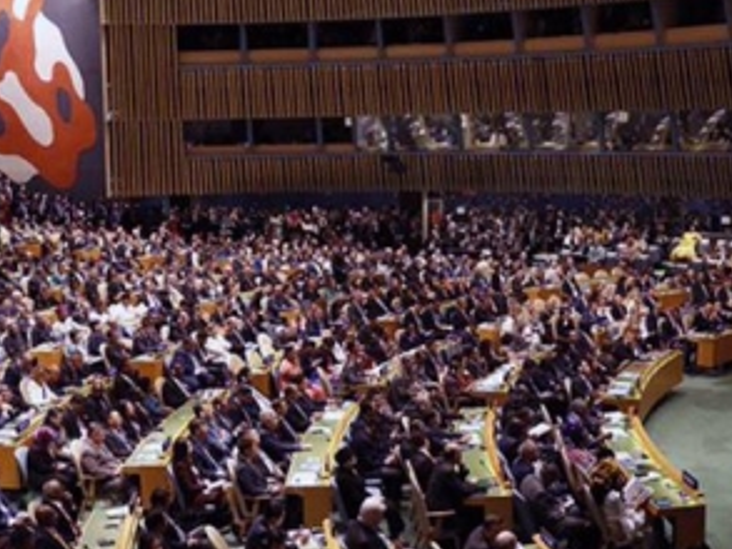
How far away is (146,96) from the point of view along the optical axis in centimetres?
2792

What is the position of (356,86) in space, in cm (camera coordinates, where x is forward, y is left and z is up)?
(2684, 22, 425)

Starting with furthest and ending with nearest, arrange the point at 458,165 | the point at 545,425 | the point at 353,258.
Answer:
1. the point at 458,165
2. the point at 353,258
3. the point at 545,425

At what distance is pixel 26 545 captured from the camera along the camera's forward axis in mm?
7694

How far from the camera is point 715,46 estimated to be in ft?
71.9

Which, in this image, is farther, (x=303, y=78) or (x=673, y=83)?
(x=303, y=78)

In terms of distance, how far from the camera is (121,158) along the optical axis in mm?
28340

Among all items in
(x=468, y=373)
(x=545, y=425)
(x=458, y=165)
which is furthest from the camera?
(x=458, y=165)

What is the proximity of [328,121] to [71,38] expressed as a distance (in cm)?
645

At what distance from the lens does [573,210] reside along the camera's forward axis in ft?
86.7

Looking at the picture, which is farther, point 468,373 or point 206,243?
point 206,243

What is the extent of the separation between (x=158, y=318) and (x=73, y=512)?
6497mm

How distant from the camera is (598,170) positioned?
81.4 feet

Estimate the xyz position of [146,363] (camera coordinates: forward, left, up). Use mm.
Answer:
(14240, 2643, -1068)

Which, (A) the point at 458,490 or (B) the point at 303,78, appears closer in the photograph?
(A) the point at 458,490

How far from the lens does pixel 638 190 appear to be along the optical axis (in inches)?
955

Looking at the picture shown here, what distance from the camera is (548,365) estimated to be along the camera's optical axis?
13614 mm

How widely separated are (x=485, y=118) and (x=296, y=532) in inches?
742

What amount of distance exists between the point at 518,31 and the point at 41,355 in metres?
13.7

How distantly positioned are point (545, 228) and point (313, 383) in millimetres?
13496

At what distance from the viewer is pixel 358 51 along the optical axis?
26.7 meters

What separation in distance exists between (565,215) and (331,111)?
229 inches

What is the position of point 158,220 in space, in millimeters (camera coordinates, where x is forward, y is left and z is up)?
(29021, 5061, 1306)
